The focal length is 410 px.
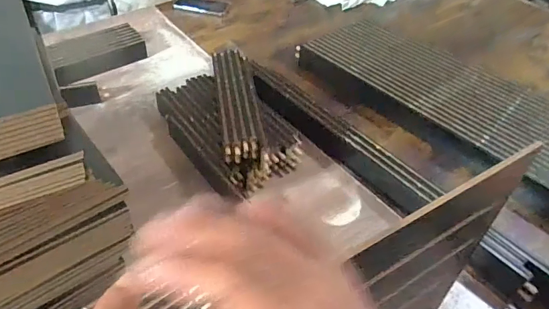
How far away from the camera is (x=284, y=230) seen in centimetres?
69.8

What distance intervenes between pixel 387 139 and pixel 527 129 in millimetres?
250

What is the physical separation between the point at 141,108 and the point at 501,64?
942 mm

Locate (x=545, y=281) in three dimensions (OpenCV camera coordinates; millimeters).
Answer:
(369, 173, 584)

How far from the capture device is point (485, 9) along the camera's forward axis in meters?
1.228

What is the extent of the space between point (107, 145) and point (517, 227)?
0.748 meters

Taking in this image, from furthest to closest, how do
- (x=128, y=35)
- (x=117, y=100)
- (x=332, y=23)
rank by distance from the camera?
(x=332, y=23)
(x=128, y=35)
(x=117, y=100)

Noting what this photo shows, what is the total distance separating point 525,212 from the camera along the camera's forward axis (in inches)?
29.47

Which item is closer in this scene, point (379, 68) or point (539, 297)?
point (539, 297)

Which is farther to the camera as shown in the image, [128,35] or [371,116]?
[128,35]

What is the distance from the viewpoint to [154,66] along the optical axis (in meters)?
1.012

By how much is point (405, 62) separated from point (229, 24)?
0.481 m

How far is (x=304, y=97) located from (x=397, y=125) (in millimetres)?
205

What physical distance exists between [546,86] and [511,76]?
9.7cm

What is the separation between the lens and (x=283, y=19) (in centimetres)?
122.3

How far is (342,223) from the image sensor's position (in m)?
0.696

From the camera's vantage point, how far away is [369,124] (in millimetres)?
901

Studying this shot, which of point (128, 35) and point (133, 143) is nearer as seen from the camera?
point (133, 143)

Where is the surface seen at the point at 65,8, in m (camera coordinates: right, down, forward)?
(-0.601, -0.420, 1.127)

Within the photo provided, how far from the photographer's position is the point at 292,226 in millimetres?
702

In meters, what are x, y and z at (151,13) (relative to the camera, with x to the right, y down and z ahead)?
(-0.370, -0.427, 1.197)

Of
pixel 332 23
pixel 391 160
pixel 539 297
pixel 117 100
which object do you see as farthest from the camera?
pixel 332 23

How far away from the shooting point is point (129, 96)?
91.5cm
